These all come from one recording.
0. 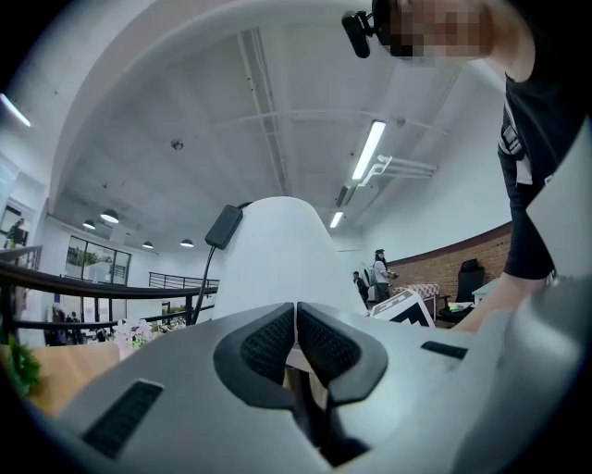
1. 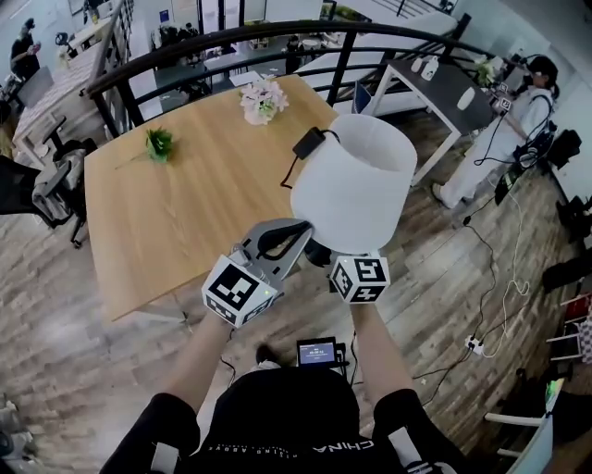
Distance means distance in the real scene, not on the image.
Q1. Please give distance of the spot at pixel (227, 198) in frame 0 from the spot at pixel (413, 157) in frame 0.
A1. 5.40 metres

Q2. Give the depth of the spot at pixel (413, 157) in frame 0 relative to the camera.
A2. 2.25 metres

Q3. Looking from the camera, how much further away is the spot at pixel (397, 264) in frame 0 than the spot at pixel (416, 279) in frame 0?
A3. 0.77 metres

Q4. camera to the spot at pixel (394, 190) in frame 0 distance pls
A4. 3.45 metres

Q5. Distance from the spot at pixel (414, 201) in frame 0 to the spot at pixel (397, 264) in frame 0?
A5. 1.95 metres

